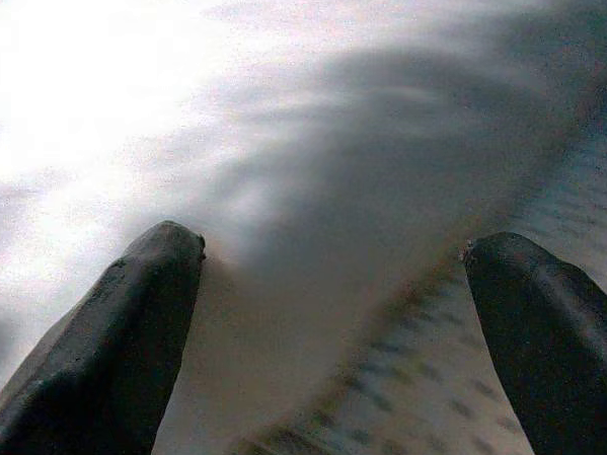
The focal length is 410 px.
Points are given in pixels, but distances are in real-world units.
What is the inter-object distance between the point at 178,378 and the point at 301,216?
0.164 feet

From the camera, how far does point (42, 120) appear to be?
13.1 cm

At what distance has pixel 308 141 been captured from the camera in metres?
0.121

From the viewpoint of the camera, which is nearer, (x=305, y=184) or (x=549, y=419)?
(x=549, y=419)

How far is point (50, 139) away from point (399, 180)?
0.109m

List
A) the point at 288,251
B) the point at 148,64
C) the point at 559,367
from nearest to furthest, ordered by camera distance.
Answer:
1. the point at 559,367
2. the point at 288,251
3. the point at 148,64

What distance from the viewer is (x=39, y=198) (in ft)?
0.377

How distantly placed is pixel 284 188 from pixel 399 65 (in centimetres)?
6.6

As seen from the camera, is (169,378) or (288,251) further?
(288,251)

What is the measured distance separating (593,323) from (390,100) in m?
0.095

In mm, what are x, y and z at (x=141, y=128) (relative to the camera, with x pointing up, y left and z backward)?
(30, 49, -125)

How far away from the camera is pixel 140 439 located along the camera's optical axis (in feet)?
0.227

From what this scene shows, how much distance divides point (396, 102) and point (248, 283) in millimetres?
79

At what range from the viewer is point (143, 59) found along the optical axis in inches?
5.39

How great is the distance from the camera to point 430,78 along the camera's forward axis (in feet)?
0.483

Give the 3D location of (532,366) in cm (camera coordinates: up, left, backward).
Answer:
(-2.5, -4.1, -7.4)

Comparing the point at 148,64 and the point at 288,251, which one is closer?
the point at 288,251

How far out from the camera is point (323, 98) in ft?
0.426

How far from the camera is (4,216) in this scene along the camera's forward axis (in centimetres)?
11.2

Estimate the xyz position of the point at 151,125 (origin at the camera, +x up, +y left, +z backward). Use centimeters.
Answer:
(3.1, 4.6, -12.5)

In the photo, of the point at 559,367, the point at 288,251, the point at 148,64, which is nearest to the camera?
the point at 559,367

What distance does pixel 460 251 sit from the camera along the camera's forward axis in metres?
0.147

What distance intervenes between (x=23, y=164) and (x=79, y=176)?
0.020m
